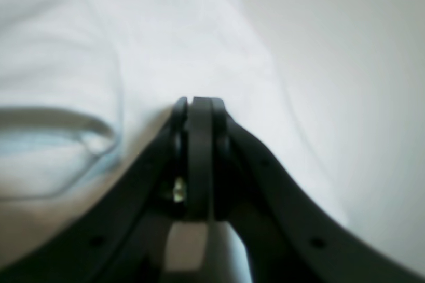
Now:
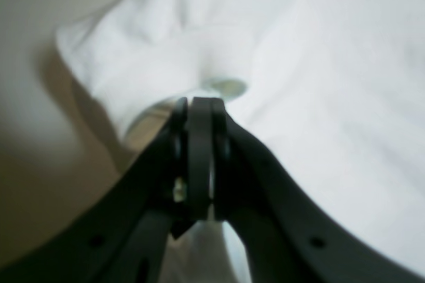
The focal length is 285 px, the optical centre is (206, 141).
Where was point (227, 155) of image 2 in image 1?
on the gripper
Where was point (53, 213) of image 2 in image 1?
out of view
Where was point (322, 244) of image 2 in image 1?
on the gripper
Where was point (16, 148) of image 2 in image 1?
out of view
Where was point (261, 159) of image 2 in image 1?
on the gripper
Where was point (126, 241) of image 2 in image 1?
on the gripper
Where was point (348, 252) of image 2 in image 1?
on the gripper
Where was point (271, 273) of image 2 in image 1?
on the gripper
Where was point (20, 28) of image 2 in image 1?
out of view
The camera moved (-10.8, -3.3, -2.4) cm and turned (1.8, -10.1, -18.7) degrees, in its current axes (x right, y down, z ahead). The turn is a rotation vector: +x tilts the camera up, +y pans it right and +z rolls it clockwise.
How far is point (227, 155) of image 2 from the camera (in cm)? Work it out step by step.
Match in image 1: it moves with the camera, so can't triangulate
Depth ≈ 9.2 cm
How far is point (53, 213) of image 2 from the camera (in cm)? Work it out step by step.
Match in image 1: out of view, so can't triangulate
Depth ≈ 17.1 cm
